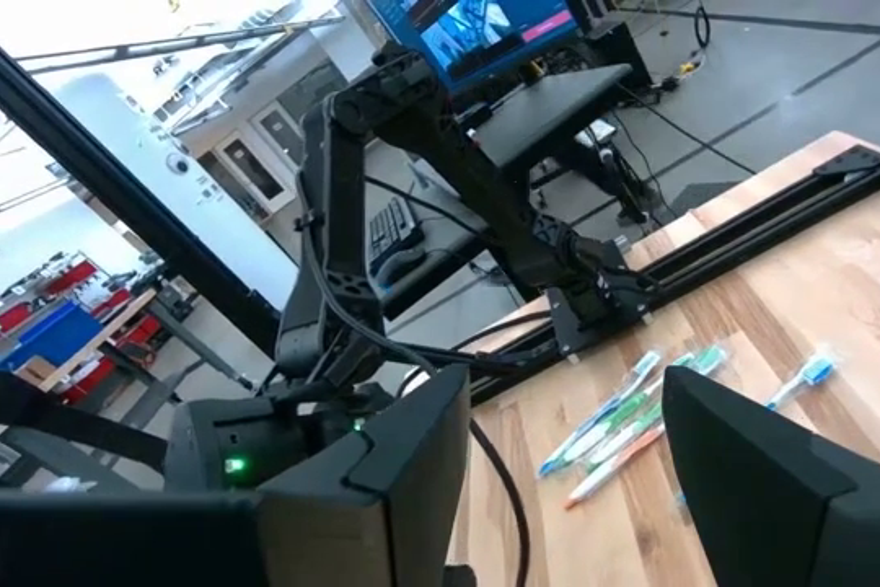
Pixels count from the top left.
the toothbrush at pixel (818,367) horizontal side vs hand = right
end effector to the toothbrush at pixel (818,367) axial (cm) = 32
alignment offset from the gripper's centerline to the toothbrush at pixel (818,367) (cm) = right: 26 and down: 17
